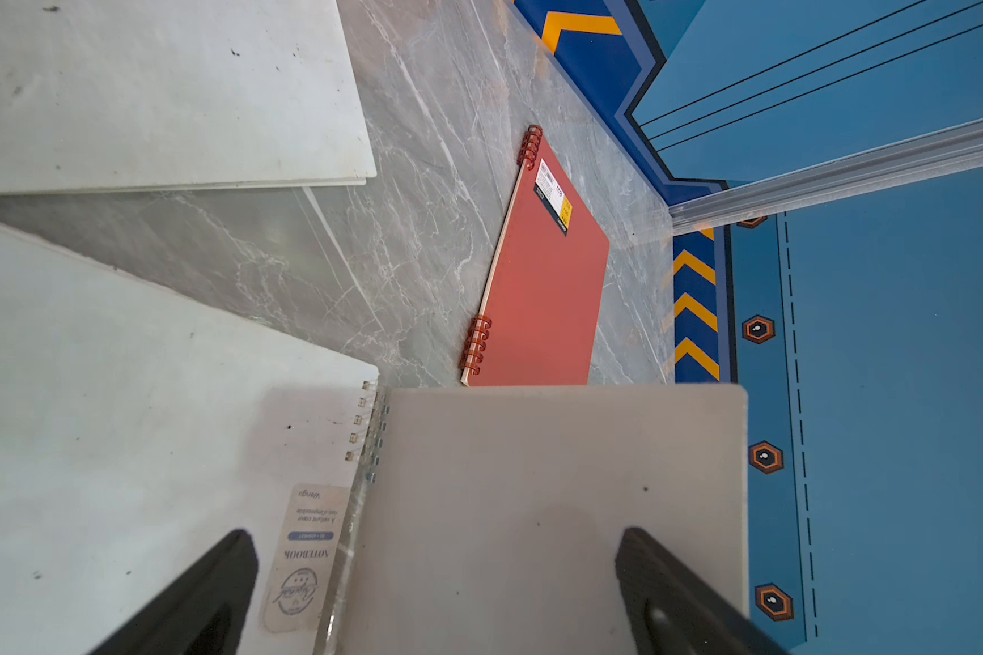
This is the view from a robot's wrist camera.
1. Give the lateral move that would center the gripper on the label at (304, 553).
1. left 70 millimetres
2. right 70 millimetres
1. left 70 millimetres
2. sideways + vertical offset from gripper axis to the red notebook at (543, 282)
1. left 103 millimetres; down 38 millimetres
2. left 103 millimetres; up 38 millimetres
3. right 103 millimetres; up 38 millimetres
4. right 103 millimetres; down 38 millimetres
4. right 103 millimetres; down 38 millimetres
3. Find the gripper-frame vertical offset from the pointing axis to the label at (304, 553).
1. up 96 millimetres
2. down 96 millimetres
2. down 96 millimetres
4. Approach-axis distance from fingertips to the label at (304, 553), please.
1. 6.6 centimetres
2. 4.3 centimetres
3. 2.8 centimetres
1. 6.6 centimetres
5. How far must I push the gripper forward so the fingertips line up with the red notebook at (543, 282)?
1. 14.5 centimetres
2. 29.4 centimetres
2. 29.4 centimetres
